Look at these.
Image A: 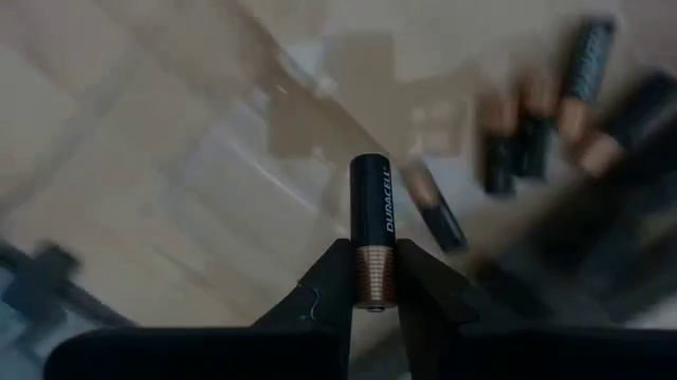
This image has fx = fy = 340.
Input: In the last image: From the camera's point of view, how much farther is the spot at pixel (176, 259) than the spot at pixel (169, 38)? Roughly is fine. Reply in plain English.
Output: 5 cm farther.
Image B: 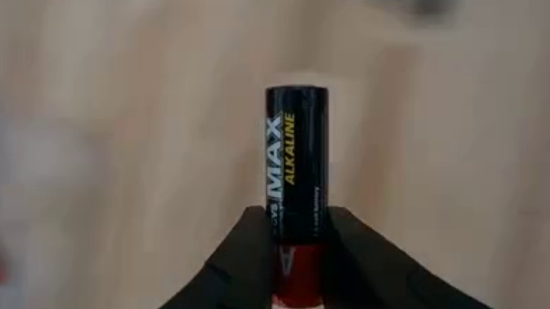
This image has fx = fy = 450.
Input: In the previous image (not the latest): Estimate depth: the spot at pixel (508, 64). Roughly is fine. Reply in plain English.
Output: 16 cm from the camera.
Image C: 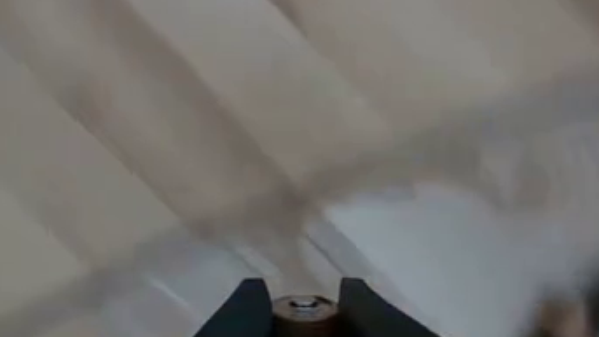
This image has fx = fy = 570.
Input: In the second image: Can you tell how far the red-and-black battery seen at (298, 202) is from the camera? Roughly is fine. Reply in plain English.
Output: 9 cm.
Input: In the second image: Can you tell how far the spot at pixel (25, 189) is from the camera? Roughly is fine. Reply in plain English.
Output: Estimated at 30 cm.
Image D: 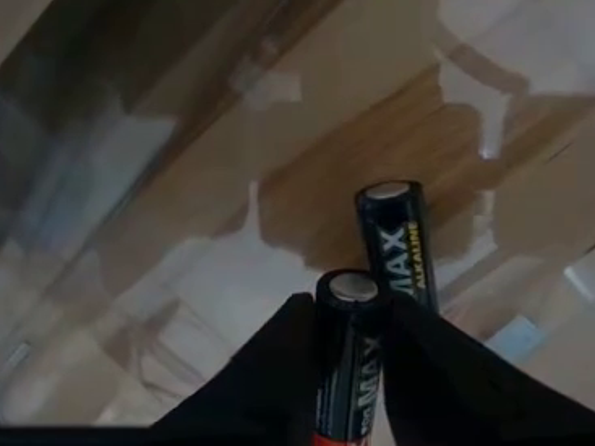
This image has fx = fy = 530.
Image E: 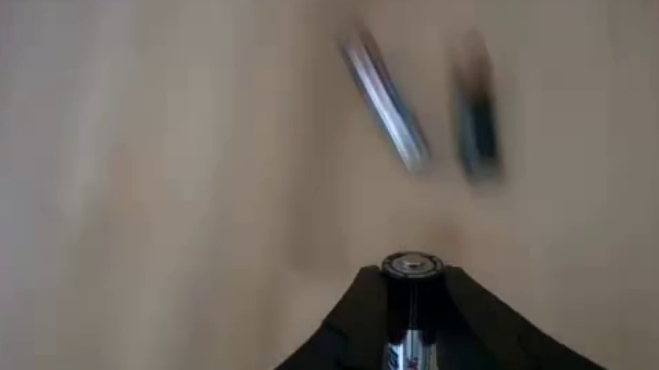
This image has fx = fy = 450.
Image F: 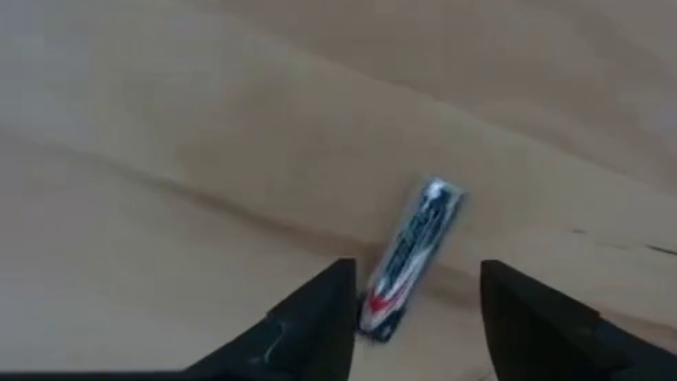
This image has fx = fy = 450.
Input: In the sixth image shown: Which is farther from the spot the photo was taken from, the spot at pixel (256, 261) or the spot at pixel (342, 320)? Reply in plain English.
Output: The spot at pixel (256, 261) is more distant.
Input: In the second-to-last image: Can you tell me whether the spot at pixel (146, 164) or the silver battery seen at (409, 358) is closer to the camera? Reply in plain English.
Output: It's the silver battery seen at (409, 358).
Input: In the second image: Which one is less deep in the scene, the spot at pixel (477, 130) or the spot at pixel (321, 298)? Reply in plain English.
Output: The closer one is the spot at pixel (321, 298).
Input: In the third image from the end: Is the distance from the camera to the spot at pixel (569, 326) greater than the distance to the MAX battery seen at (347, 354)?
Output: yep
